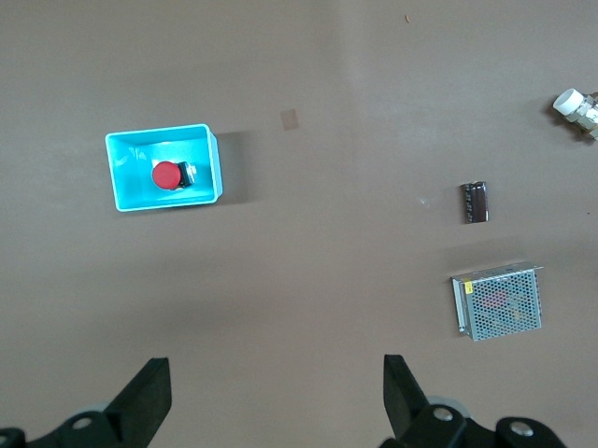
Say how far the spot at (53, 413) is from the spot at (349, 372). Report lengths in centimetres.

51.6 cm

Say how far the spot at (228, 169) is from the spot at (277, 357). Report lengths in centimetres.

32.2 cm

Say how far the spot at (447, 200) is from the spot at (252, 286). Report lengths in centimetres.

34.1 cm

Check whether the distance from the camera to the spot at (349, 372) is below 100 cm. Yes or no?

yes

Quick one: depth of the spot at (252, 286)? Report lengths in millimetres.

592 mm

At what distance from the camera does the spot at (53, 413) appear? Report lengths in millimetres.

621 mm

